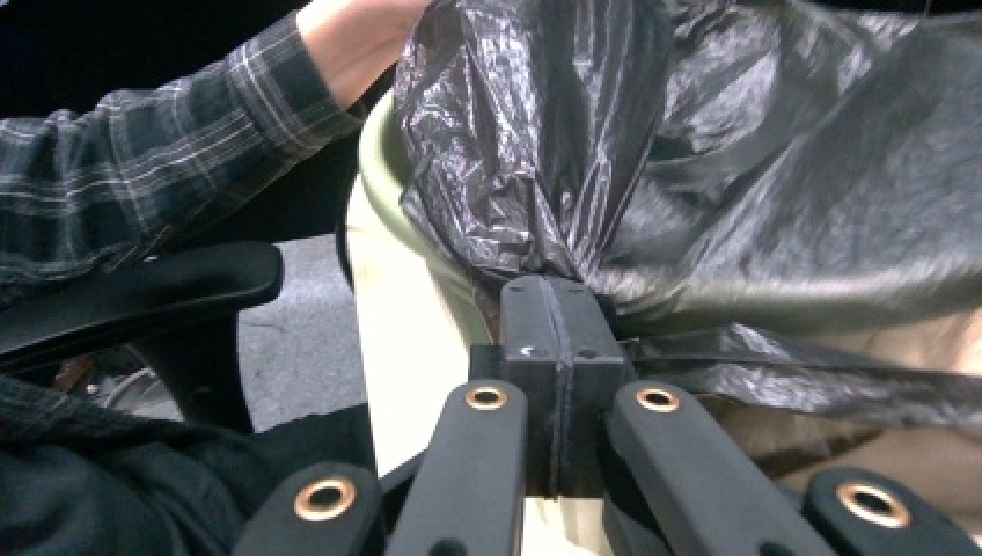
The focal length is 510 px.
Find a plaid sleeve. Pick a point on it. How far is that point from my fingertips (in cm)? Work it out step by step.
Where the fingertips would meet: at (530, 307), depth ≈ 11.2 cm
Plaid sleeve: at (151, 163), depth ≈ 32.2 cm
Ahead = object depth − fingertip depth = 32.2 − 11.2 = 21.0 cm
Right of the fingertips ≈ -22.7 cm
Down from the fingertips ≈ -8.0 cm
Distance = √(ahead² + right² + down²) = √(21.0² + (-22.7)² + (-8.0)²) = 31.9 cm
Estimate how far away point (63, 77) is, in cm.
105.6
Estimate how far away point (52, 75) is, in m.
1.048
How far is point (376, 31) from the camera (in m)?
0.310
